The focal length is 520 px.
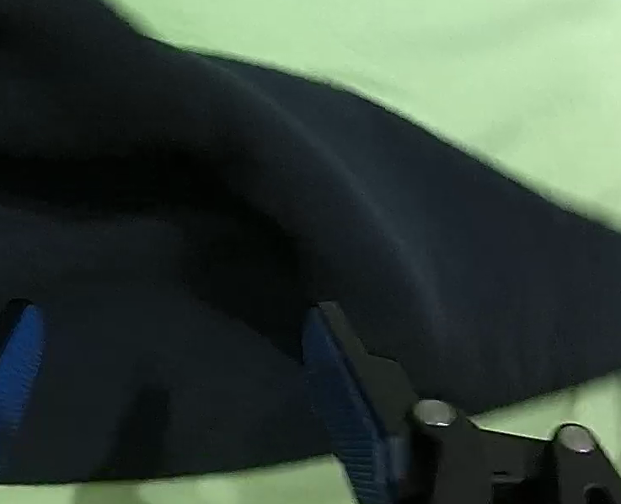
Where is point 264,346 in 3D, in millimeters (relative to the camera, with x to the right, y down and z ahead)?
(-18, 39, 210)

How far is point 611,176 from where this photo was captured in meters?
0.39

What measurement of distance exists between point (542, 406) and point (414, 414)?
258mm

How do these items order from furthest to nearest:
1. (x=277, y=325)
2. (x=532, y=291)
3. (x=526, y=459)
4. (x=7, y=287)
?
(x=532, y=291) → (x=277, y=325) → (x=7, y=287) → (x=526, y=459)

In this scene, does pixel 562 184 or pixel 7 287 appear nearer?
pixel 7 287

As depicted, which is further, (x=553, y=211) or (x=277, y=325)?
(x=553, y=211)

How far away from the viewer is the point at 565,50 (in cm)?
37.7

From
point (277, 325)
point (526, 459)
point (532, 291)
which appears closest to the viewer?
point (526, 459)

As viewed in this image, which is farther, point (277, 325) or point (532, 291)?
point (532, 291)

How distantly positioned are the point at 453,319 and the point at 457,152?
0.305 ft

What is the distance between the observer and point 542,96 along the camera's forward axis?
0.35 metres

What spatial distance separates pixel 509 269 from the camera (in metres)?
0.28

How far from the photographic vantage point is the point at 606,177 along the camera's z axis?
1.244ft

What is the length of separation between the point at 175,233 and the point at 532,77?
292 millimetres

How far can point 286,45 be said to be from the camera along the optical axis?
0.787ft

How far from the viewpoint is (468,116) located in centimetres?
30.1

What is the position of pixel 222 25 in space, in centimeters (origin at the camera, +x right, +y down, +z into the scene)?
(-3.9, -10.5, 22.3)

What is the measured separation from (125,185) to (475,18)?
27.0cm

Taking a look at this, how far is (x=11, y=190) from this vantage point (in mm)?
161

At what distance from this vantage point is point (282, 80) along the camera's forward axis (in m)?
0.23

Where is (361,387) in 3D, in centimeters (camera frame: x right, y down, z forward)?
(1.0, 2.4, 9.1)

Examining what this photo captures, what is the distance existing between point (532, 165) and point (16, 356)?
0.32m

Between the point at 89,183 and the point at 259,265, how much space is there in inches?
2.95
